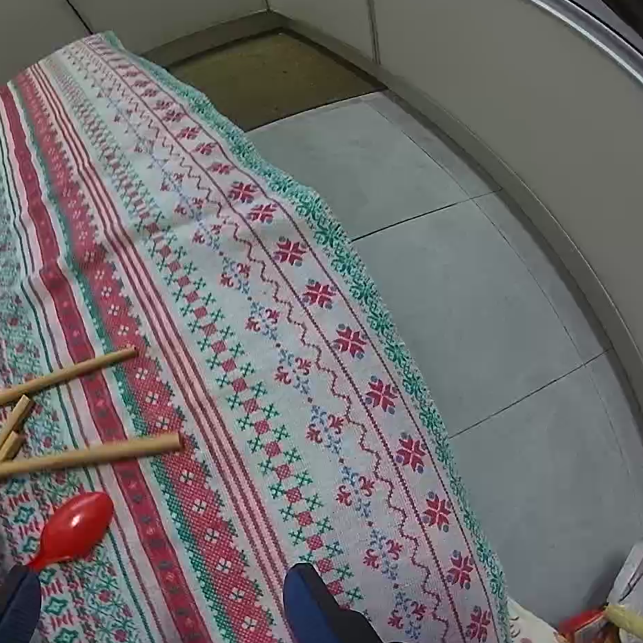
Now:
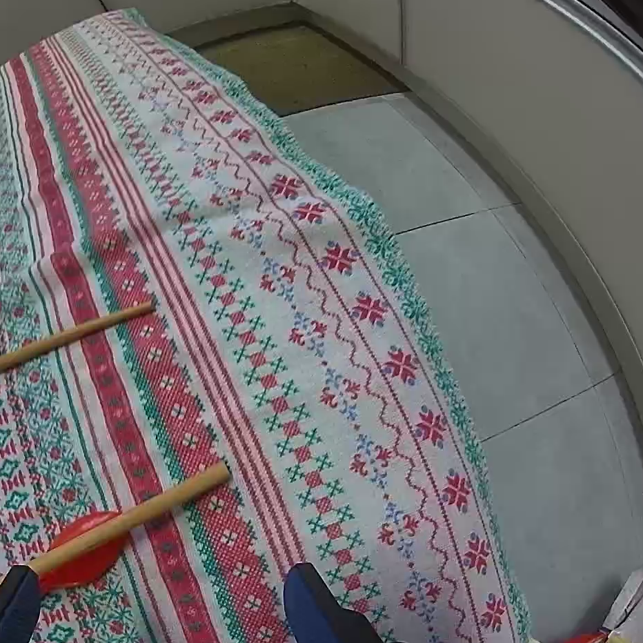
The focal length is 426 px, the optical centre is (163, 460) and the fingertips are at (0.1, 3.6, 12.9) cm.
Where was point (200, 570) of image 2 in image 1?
[175, 537]
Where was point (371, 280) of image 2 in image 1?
[320, 268]
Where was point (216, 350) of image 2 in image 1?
[182, 342]
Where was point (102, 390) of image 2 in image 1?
[86, 385]
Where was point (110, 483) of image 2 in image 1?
[95, 466]
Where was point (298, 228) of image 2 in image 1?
[251, 228]
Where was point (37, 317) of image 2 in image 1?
[30, 325]
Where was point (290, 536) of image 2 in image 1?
[254, 502]
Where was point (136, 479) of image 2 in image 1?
[117, 460]
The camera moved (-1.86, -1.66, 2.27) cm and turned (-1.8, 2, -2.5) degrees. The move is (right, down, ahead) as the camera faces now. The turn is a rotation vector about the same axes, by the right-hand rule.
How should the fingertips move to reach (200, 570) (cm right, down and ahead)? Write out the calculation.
Match in image 1: (175, 537)
Lens distortion: small
Corrected for the turn = (175, 537) rotated by (1.8, -2, 2.5) degrees = (157, 523)
Disparity in y = 523 - 570 = -47 px
Pixels from centre = 523 - 460 = 63 px
Depth = (focal length × move down - pixels from centre × move ahead) / disparity = (426 × (-1.66) - 63 × 2.27) / (-47) = (-707.16 - 143.01) / (-47) = -850.17 / (-47) = 18.1 cm
Right of the camera = (x - centre x) × depth / focal length = (200 - 163) × 18.1 / 426 = 1.6 cm
Down from the camera = (y - centre y) × depth / focal length = (570 - 460) × 18.1 / 426 = 4.7 cm
Offset = (right, down, depth) - fingertips = (1.6, 4.7, 18.1) - (0.1, 3.6, 12.9) = (1.5, 1.1, 5.2) cm
Would the fingertips close on that exact spot? no
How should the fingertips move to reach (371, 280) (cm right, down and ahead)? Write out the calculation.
Match in image 1: (320, 268)
Lens distortion: too large to triangulate
Estimated depth ≈ 16.6 cm
Right of the camera ≈ 9.5 cm
Down from the camera ≈ -8.3 cm
Offset = (right, down, depth) - fingertips = (9.5, -8.3, 16.6) - (0.1, 3.6, 12.9) = (9.4, -11.9, 3.7) cm
Would the fingertips close on that exact spot? no
